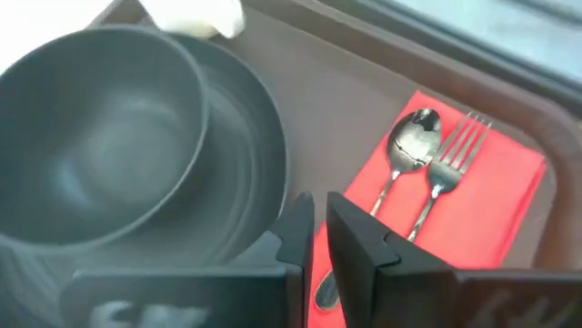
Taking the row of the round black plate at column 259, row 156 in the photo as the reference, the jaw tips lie below it.
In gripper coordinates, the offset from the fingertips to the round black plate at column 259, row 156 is 3.5 cm left, 2.3 cm down and 12.9 cm forward.
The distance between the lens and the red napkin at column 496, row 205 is 22.0 cm.
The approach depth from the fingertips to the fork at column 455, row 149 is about 13.2 cm.
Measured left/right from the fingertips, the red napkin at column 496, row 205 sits 14.5 cm right.
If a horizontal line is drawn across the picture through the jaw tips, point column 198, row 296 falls below it.
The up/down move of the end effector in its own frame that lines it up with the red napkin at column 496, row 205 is 5.2 cm down.
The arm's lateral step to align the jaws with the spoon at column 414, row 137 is 9.3 cm right.
